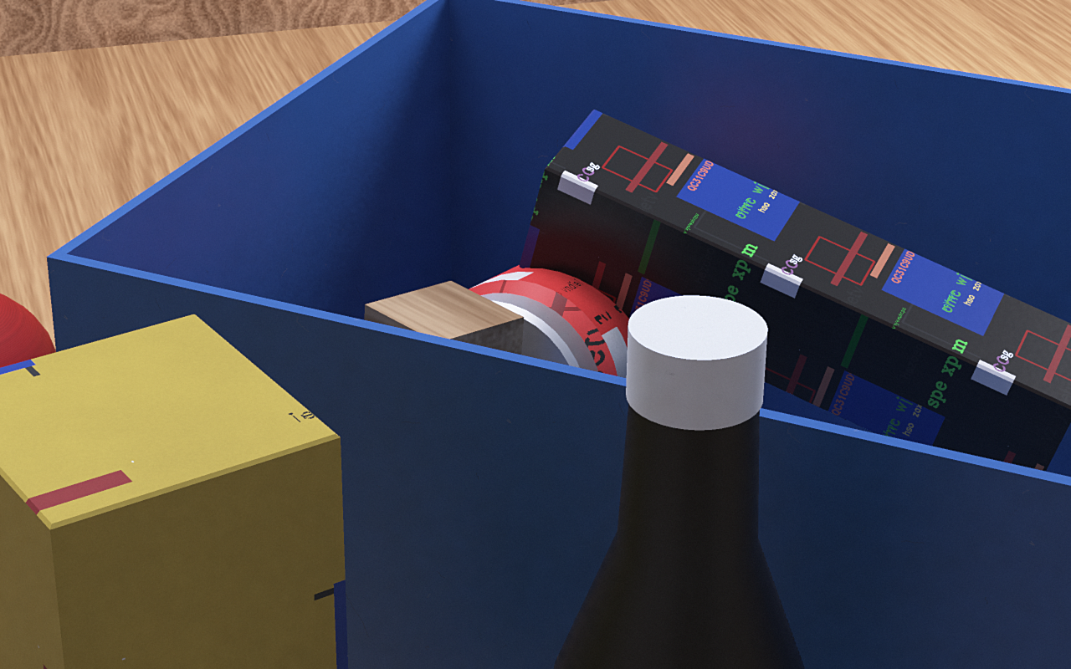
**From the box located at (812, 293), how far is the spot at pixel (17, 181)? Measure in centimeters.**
Approximately 53.8 cm

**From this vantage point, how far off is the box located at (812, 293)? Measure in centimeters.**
Approximately 70.7 cm

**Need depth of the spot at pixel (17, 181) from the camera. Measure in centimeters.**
Approximately 112.0 cm

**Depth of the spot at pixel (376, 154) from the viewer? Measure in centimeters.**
Approximately 83.3 cm

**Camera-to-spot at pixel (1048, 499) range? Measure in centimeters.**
Approximately 55.6 cm

